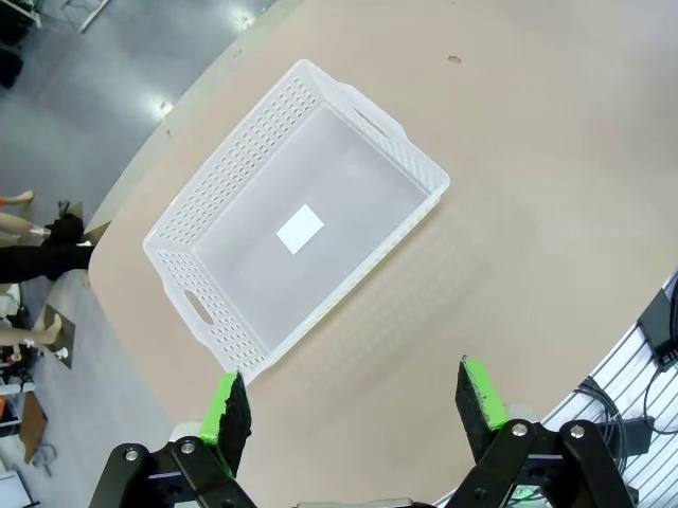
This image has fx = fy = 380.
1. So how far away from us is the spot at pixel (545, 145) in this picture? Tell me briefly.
In camera coordinates, the spot at pixel (545, 145) has a depth of 14.4 inches.
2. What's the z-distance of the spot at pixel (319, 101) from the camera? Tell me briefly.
The distance from the camera to the spot at pixel (319, 101) is 17.3 inches.
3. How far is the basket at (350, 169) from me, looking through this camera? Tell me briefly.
The basket at (350, 169) is at a depth of 16.8 inches.
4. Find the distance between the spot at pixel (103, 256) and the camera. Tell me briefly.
In camera coordinates, the spot at pixel (103, 256) has a depth of 21.1 inches.
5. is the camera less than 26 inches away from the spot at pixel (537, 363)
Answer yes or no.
yes
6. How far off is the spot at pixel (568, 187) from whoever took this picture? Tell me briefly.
The camera is separated from the spot at pixel (568, 187) by 14.0 inches.
